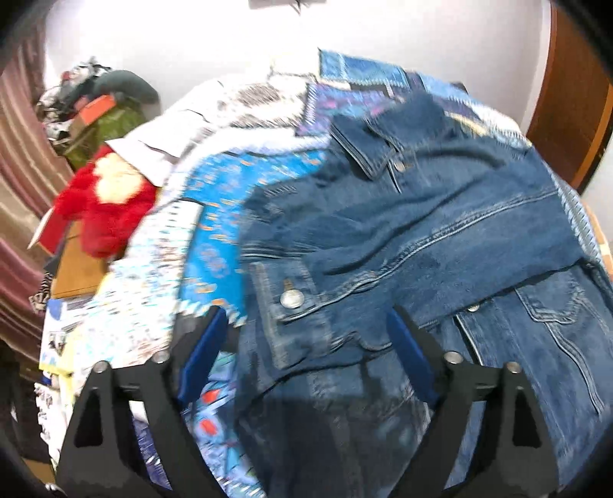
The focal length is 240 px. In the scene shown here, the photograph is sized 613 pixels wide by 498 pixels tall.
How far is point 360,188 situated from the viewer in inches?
11.48

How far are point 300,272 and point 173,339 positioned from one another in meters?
0.136

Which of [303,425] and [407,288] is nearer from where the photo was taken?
[303,425]

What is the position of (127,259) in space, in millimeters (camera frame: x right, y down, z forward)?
(-218, 15, 223)

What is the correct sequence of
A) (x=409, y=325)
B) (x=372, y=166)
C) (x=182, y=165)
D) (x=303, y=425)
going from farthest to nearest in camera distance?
(x=182, y=165) > (x=372, y=166) > (x=303, y=425) > (x=409, y=325)

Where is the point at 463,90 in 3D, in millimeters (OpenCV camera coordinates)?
(1050, -1055, 1053)

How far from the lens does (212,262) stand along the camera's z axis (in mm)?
230

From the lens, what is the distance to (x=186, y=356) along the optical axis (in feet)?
0.224

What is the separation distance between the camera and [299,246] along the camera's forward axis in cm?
24.5

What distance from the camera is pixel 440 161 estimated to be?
266 millimetres

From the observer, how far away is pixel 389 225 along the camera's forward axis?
25.8 centimetres

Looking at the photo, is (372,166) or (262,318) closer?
(262,318)

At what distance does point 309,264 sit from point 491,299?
183 mm

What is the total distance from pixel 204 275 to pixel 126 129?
1.423m

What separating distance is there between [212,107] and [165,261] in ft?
1.546

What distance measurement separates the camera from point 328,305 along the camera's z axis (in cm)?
20.9

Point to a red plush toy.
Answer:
(100, 207)

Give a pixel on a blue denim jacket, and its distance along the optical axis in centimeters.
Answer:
(441, 238), 21.7 centimeters

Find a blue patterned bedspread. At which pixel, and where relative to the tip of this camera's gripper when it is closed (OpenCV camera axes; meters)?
(215, 230), offset (-0.107, -0.054, 0.128)

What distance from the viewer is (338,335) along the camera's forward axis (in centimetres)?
19.1

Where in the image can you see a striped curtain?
(23,153)
